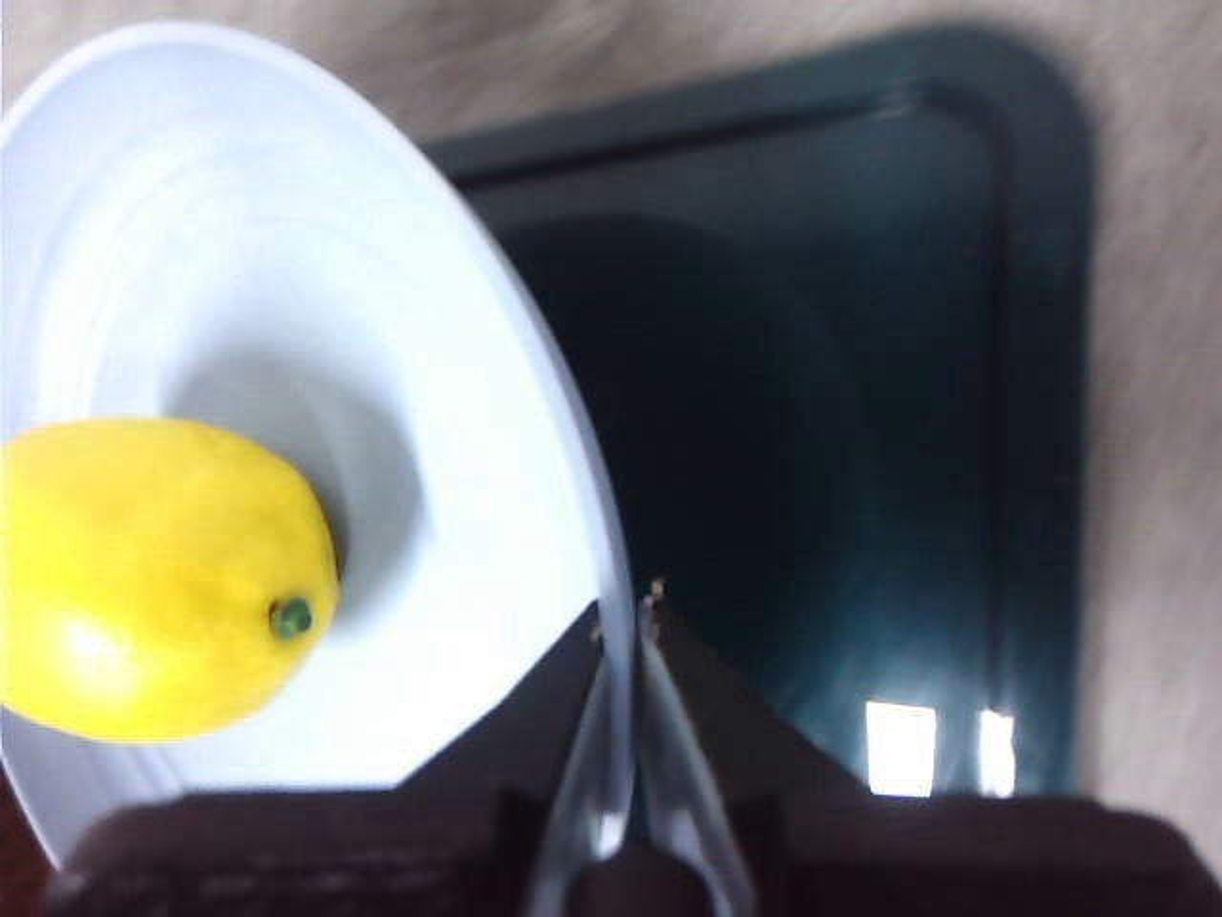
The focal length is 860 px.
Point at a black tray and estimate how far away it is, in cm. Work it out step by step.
Position in the image: (804, 272)
Opposite edges: (744, 76), (890, 699)
Size in pixels = sqrt((890 - 744)^2 + (699 - 76)^2) = 640 px
Actual size: about 11.6 cm
Depth = focal length * actual size / size in pixels = 860 * 11.6 / 640 = 15.6 cm
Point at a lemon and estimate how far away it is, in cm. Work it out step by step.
Position in the image: (172, 587)
Opposite edges: (168, 419), (168, 738)
Size in pixels = 738 - 419 = 319 px
Actual size: about 6.0 cm
Depth = focal length * actual size / size in pixels = 860 * 6.0 / 319 = 16.2 cm
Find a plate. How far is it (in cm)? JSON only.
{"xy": [239, 256], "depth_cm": 17.4}
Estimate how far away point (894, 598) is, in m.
0.152
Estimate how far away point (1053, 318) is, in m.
0.138
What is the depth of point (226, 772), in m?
0.205
